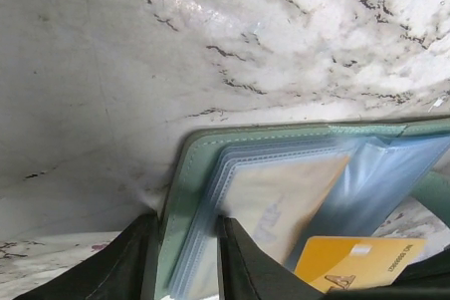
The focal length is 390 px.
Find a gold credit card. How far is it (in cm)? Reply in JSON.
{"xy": [357, 262], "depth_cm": 19.5}
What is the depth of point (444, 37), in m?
0.136
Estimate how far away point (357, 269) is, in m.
0.199
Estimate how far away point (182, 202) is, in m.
0.141
